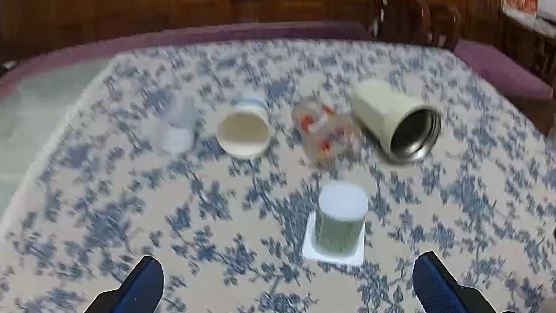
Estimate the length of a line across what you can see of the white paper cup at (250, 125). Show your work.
Actual size ≈ 7.0 cm
Edge pixels: (217, 131), (269, 123)
Apparent size = √((269 − 217)² + (131 − 123)²) = 53 px
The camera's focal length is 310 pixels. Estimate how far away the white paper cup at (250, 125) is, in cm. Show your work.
Depth = focal length × actual size / apparent size = 310 × 7.0 / 53 = 40.9 cm
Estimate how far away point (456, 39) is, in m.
0.88
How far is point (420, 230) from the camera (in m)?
0.33
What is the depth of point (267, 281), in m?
0.28
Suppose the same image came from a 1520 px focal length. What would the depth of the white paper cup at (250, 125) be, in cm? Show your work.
Depth = focal length × actual size / apparent size = 1520 × 7.0 / 53 = 200.8 cm
